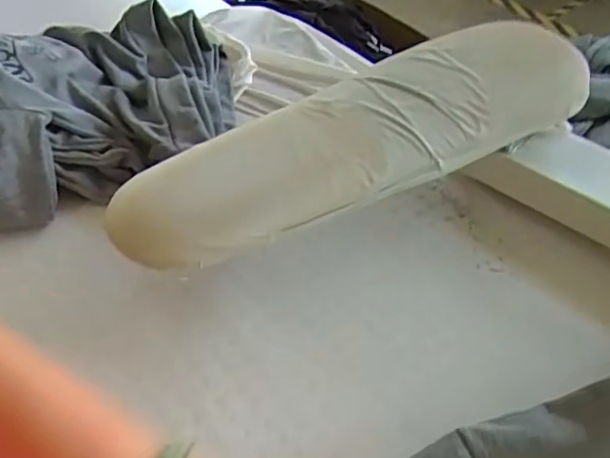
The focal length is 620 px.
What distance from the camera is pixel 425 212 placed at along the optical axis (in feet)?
2.560

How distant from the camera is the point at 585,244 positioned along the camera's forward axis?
790 mm

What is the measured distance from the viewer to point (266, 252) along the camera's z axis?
664 mm

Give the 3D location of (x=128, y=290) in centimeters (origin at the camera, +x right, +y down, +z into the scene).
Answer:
(-18.6, 6.4, 65.2)

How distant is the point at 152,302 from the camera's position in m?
0.645

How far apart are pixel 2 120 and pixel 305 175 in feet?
1.139

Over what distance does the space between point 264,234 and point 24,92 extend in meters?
0.353

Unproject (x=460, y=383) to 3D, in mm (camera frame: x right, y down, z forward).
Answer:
(155, 154, 616)

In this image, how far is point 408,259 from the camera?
69.6 cm

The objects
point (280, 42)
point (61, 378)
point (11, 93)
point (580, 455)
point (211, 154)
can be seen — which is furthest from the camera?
point (280, 42)

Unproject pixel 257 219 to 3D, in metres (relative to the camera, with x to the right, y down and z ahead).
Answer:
(-0.044, -0.008, 0.570)

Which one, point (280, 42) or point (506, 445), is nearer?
point (506, 445)

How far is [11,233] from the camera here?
669mm

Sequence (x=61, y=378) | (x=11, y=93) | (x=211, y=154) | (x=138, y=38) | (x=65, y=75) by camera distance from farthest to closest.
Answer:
1. (x=138, y=38)
2. (x=65, y=75)
3. (x=11, y=93)
4. (x=211, y=154)
5. (x=61, y=378)

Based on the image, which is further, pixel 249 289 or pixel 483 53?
pixel 483 53

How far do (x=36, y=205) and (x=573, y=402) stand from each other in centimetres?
57.6

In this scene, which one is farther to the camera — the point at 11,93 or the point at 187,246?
the point at 11,93

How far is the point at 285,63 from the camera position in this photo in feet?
3.380

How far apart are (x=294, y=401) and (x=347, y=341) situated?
0.084m

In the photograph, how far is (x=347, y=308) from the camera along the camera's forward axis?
25.43 inches

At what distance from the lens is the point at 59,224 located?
68.8cm

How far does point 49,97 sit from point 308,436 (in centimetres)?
47.6

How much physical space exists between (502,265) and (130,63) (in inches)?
22.69
